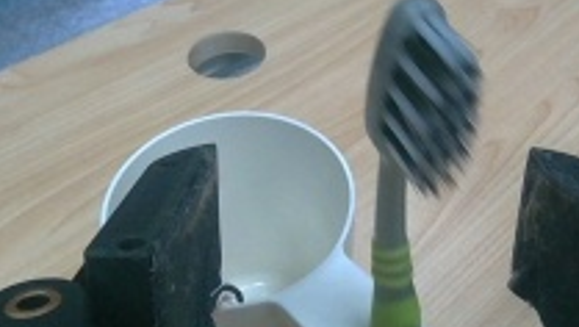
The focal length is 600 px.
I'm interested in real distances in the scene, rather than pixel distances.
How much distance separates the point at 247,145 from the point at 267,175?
0.049ft

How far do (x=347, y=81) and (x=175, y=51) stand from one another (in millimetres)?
115

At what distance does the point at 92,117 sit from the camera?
356mm

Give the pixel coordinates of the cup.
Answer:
[270, 203]

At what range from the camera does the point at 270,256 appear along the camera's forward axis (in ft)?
0.823

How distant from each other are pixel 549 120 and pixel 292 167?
0.635 ft

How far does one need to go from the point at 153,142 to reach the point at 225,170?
0.106ft

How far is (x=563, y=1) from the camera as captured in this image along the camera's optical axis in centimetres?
41.2

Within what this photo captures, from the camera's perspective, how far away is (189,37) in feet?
1.329

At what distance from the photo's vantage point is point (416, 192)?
30.5 centimetres

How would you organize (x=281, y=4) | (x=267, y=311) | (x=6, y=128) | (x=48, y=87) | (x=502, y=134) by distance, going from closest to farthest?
1. (x=267, y=311)
2. (x=502, y=134)
3. (x=6, y=128)
4. (x=48, y=87)
5. (x=281, y=4)

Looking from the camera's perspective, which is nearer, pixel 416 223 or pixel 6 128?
pixel 416 223

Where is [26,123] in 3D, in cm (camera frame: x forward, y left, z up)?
(35.5, 15.2, 2.3)

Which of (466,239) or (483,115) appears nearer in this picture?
(466,239)

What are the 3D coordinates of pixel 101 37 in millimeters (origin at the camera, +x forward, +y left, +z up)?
(410, 126, 84)

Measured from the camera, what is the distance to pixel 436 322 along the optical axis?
255 mm

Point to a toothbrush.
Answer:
[392,220]

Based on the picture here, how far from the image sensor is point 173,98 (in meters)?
0.364

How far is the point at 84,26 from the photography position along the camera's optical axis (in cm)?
145.0
